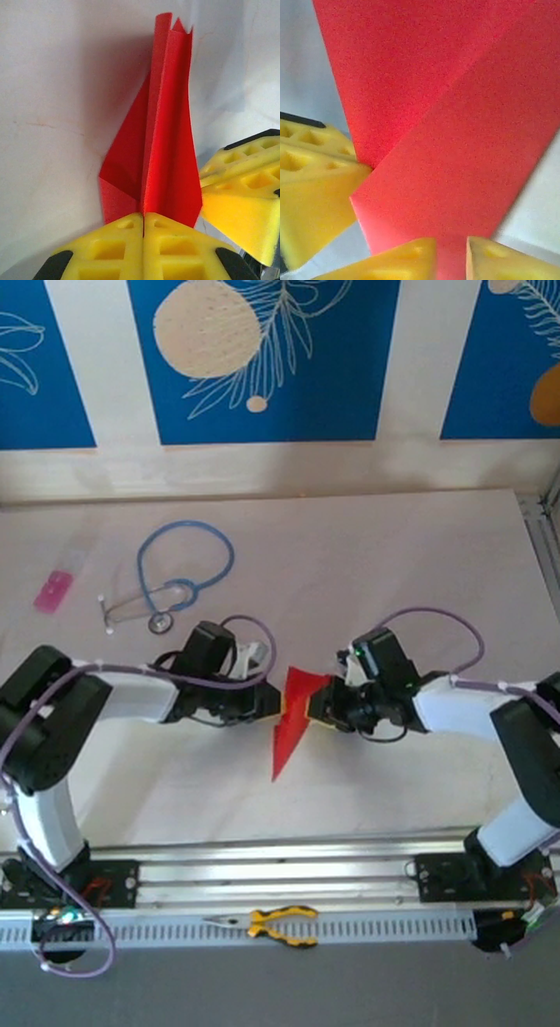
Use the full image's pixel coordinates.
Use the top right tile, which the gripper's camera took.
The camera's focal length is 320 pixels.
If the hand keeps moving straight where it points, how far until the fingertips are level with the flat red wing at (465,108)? 17 millimetres more.
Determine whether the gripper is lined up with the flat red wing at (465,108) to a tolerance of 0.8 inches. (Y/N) N
